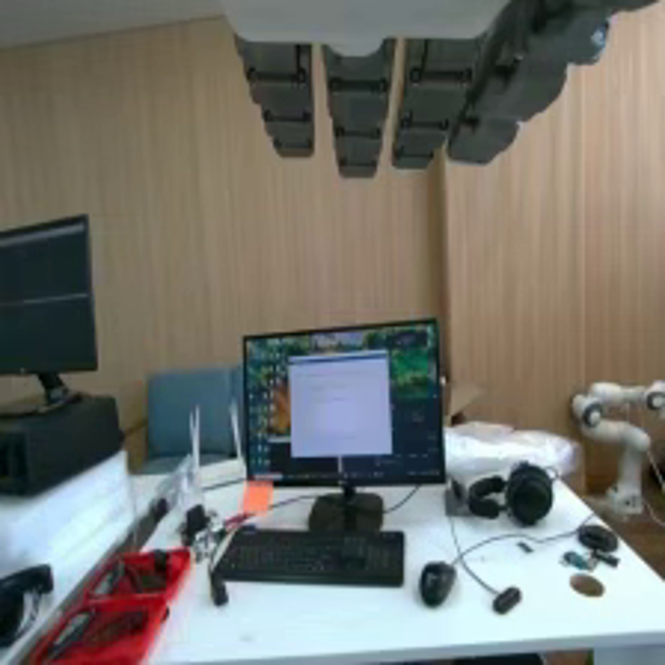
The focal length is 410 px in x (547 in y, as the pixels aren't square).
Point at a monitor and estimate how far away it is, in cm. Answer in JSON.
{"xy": [348, 411], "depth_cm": 109.5}
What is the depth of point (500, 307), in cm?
253.5
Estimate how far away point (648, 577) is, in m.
0.817
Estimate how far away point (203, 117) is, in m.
2.769
